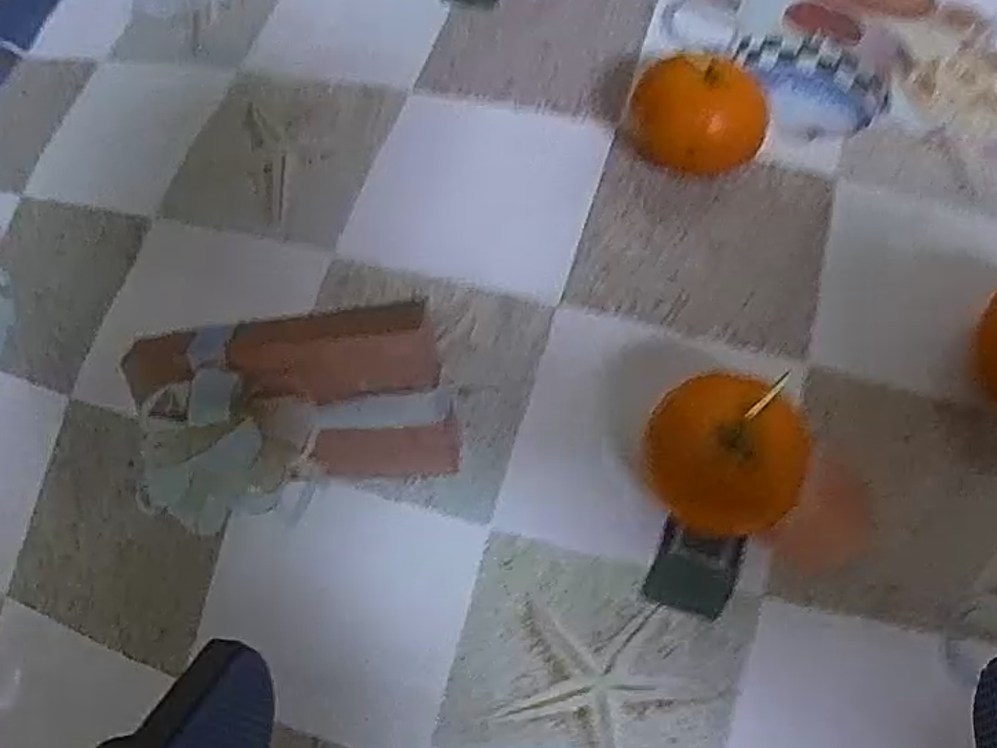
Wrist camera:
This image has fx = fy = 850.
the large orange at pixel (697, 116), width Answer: 0.038 metres
